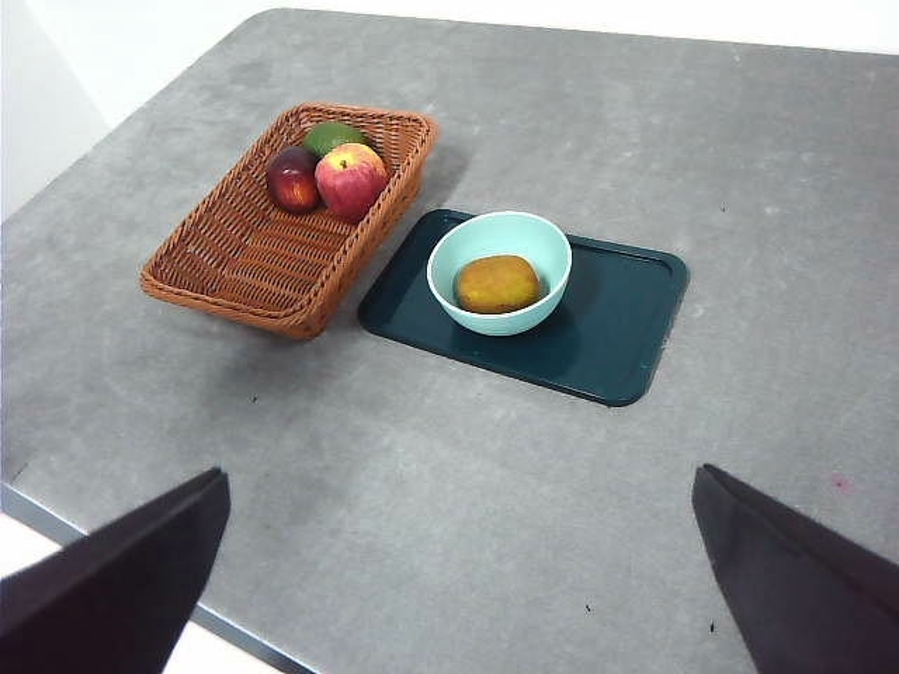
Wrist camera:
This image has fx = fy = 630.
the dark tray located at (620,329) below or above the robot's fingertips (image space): above
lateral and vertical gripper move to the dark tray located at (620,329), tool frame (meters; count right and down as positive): (0.133, 0.115)
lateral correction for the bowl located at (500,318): right
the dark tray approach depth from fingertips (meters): 0.390
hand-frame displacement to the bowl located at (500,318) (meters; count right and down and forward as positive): (0.031, 0.094, 0.361)
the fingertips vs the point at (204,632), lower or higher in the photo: higher
